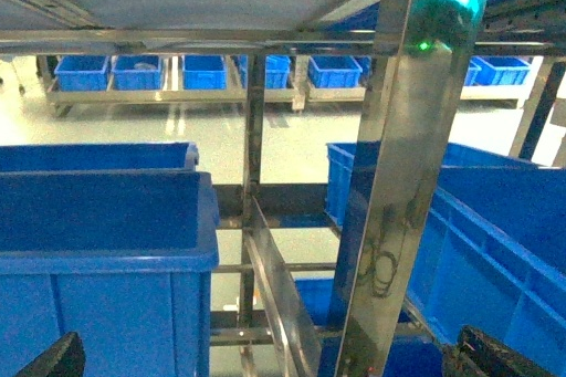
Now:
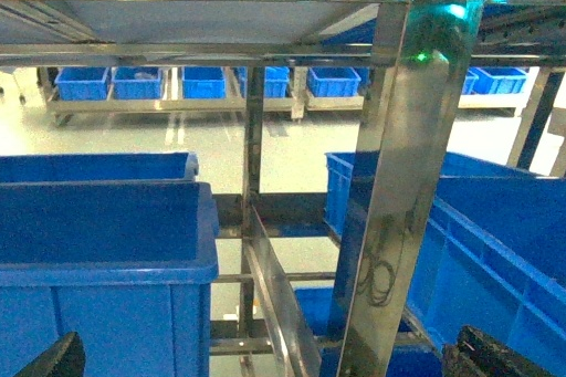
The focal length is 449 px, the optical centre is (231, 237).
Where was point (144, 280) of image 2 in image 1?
[144, 268]
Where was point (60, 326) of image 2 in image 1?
[60, 315]
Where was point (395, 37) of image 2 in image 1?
[398, 22]
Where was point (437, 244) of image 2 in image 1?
[438, 234]
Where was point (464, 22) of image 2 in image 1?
[468, 9]
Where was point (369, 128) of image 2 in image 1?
[371, 119]
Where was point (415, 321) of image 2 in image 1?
[415, 311]
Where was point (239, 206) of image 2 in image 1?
[239, 197]
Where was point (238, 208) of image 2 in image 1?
[238, 199]
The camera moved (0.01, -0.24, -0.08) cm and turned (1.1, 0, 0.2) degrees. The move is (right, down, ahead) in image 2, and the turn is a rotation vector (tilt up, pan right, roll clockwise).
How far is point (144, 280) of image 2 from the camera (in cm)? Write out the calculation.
In image 1: (144, 268)
Lens distortion: small
Corrected for the turn = (144, 268) rotated by (-1.1, 0, -0.2) degrees = (144, 277)
Disparity in y = 277 - 280 = -3 px, too small to triangulate
Depth by eye ~ 36.4 cm
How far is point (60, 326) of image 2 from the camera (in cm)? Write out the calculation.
In image 1: (60, 315)
Lens distortion: small
Corrected for the turn = (60, 315) rotated by (-1.1, 0, -0.2) degrees = (60, 325)
Disparity in y = 325 - 326 = -1 px, too small to triangulate
Depth by eye ~ 39.6 cm
